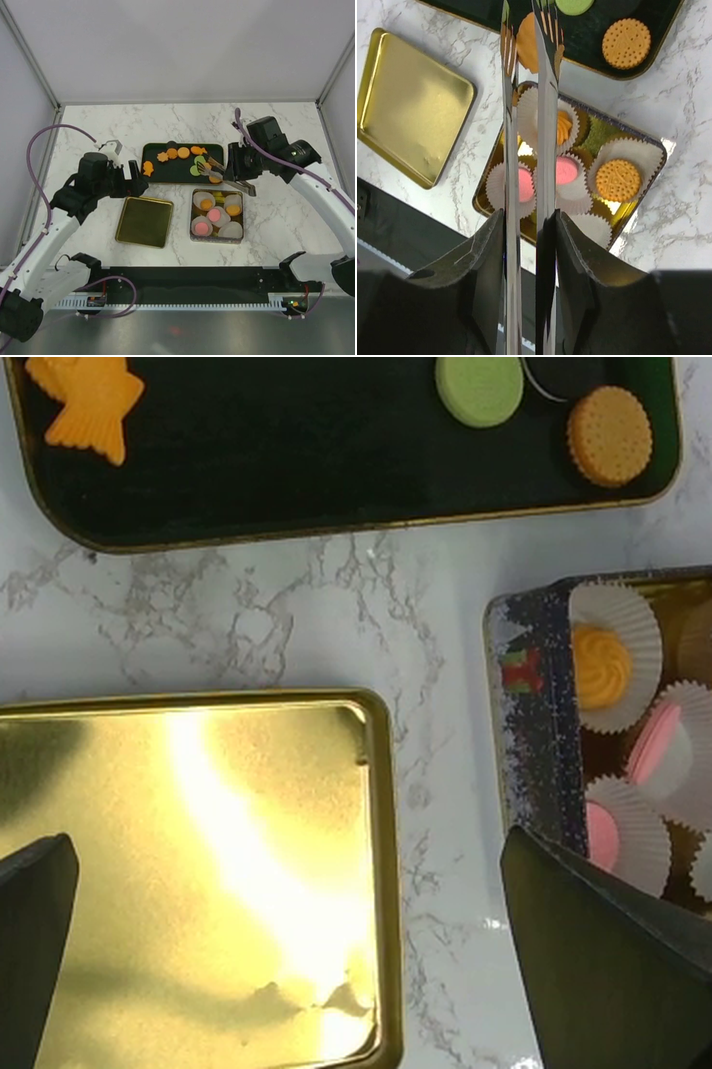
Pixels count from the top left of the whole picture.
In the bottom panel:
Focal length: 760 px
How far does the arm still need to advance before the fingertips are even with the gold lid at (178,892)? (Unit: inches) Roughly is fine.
Roughly 3 in ahead of the tips.
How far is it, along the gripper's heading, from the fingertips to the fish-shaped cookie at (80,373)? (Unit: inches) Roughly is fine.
About 8 in, forward only.
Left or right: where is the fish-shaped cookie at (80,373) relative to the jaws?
The answer is left.
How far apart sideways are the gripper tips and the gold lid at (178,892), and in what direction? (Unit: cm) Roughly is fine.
For the gold lid at (178,892): 4 cm to the left.
